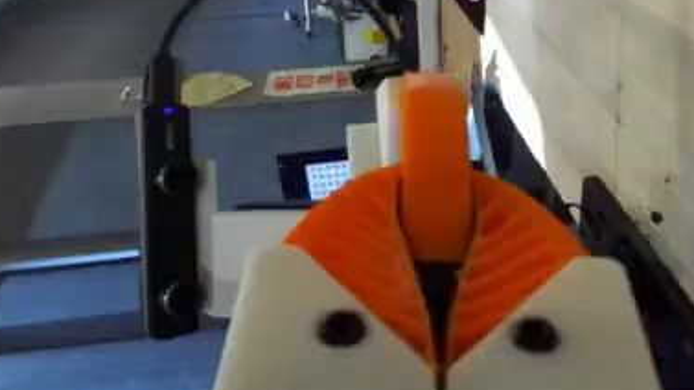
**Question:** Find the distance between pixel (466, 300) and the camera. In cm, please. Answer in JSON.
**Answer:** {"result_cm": 15.4}

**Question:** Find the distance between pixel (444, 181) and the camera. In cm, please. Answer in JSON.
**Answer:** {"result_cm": 17.9}

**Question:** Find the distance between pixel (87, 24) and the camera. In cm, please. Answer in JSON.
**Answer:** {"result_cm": 592.6}

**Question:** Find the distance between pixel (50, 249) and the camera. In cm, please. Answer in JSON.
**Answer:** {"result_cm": 362.6}

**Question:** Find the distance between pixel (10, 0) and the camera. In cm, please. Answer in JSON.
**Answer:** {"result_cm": 650.9}

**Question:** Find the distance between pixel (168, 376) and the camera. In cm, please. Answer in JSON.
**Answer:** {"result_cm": 311.5}

